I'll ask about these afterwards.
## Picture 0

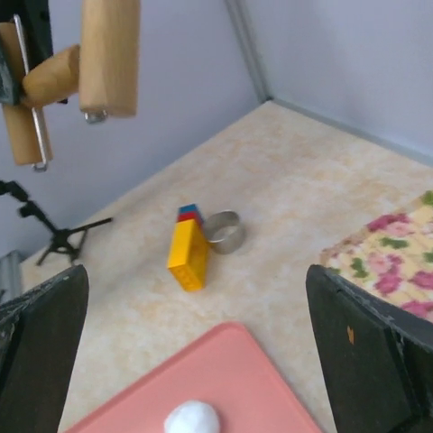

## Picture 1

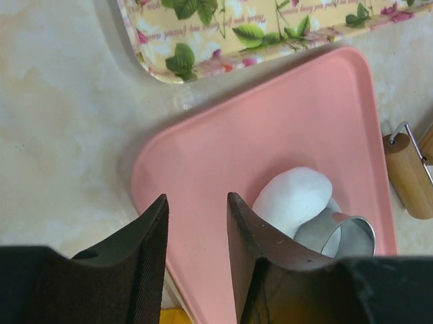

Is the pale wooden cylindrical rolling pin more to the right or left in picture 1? right
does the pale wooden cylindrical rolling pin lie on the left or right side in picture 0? left
